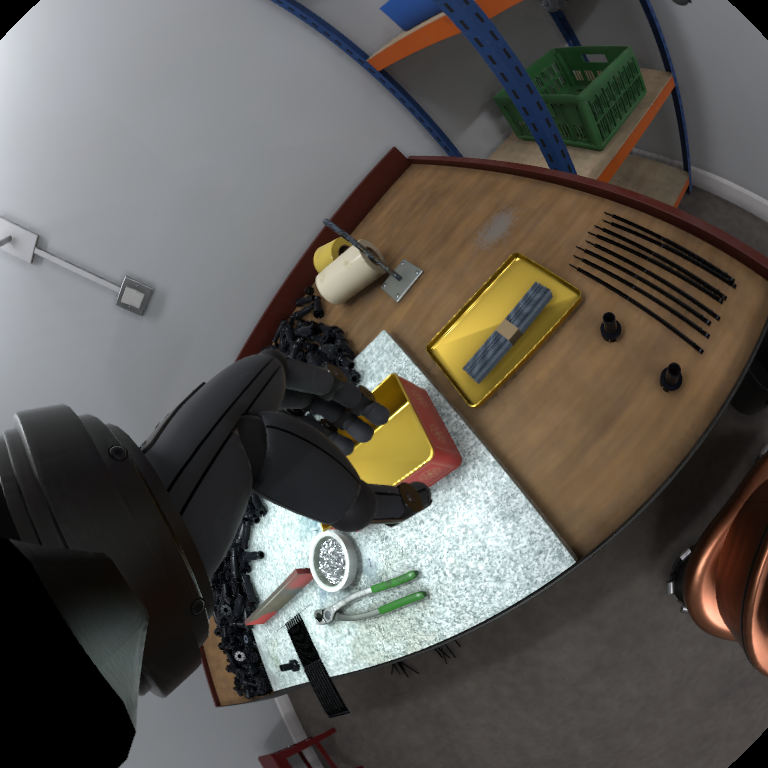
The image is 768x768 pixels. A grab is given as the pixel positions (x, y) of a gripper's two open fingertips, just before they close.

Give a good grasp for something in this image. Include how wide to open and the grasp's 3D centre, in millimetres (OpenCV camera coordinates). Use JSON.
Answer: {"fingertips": [[469, 289], [491, 302]], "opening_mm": 46, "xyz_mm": [130, -120, 395]}

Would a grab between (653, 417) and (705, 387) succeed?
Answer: No

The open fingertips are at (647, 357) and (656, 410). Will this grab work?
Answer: No

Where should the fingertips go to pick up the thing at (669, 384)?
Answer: [[650, 372], [689, 390]]

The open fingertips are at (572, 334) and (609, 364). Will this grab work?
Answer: No

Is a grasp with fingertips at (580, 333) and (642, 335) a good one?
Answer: Yes

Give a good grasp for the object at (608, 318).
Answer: [[591, 334], [631, 328]]

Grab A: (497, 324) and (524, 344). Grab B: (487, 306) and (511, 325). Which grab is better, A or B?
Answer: A

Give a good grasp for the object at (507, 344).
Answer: [[485, 333], [532, 343]]

